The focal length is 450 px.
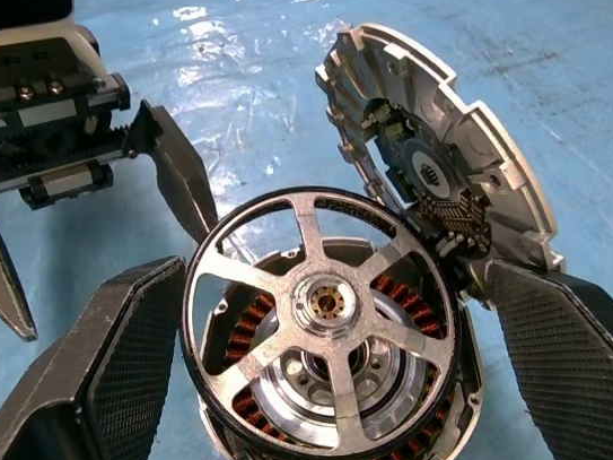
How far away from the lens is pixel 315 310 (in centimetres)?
10.9

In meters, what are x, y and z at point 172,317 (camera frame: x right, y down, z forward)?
(-0.028, 0.018, 0.091)

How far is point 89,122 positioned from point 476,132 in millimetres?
153

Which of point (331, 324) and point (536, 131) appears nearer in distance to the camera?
point (331, 324)

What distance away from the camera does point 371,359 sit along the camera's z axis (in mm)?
111

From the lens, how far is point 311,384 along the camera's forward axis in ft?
0.36

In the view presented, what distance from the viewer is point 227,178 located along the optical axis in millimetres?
253

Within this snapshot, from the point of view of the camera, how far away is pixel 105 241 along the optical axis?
22.4cm

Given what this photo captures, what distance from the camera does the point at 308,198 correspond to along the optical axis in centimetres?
12.2

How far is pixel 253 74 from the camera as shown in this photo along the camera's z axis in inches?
13.06

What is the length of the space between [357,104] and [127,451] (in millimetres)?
98

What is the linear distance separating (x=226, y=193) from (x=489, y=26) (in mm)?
265

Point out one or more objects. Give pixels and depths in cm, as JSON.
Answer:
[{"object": "shallow round motor housing", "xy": [349, 456], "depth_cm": 9.9}, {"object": "black-rimmed rotor", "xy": [318, 309], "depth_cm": 11.0}, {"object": "round grey metal lid", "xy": [439, 183], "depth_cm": 10.7}]

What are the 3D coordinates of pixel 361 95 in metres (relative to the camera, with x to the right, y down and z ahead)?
(0.015, -0.035, 0.118)

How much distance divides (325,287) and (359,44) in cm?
6.0

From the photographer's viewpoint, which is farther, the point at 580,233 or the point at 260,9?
the point at 260,9

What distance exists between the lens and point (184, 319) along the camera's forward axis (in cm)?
10.5

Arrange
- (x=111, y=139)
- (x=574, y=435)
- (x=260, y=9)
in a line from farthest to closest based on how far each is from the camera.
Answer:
(x=260, y=9), (x=111, y=139), (x=574, y=435)
